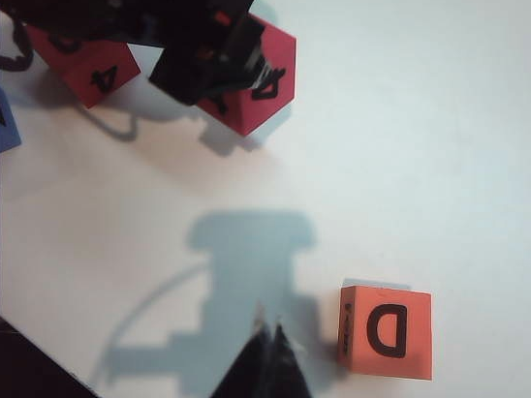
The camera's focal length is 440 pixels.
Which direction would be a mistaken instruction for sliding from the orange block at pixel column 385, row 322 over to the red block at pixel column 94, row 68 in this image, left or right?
right
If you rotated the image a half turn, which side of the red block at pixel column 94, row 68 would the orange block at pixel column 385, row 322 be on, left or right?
left
